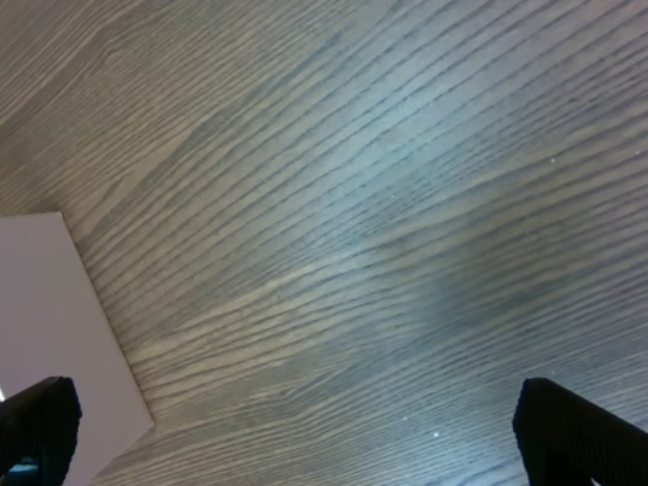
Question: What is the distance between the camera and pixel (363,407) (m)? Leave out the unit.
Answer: 0.310

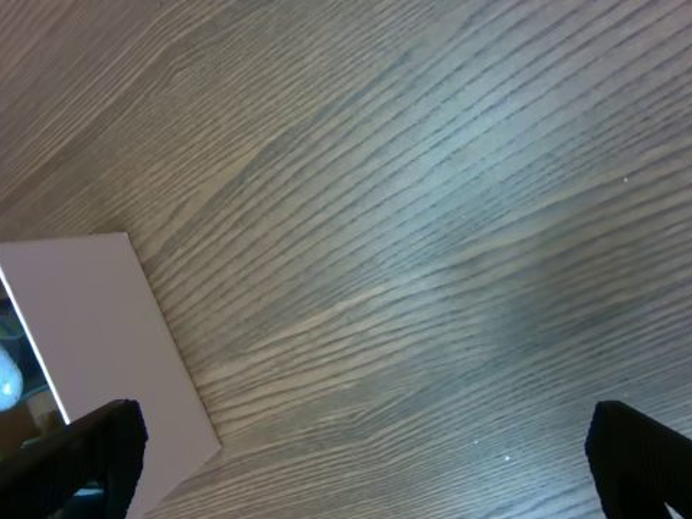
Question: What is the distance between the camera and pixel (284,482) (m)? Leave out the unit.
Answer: 0.349

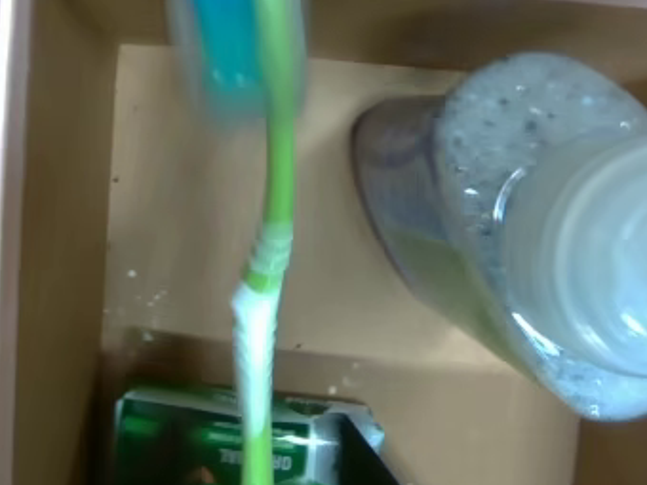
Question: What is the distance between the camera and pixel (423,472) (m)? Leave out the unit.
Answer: 0.243

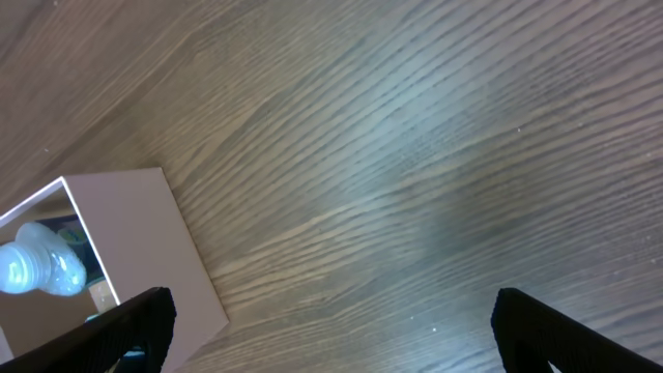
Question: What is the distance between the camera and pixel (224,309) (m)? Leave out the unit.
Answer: 0.362

